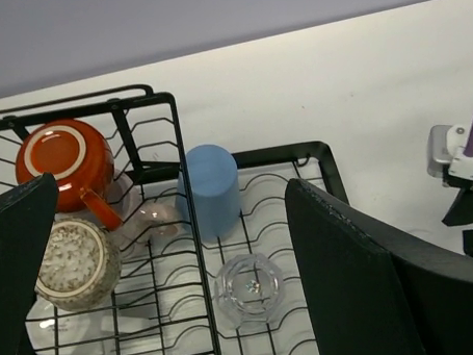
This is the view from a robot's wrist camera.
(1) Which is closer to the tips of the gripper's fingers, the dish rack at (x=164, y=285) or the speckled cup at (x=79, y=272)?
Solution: the speckled cup
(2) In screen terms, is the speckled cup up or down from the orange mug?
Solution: down
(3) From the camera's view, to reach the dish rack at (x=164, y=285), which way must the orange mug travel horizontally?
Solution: right
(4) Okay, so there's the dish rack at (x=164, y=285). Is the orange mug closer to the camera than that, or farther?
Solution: closer
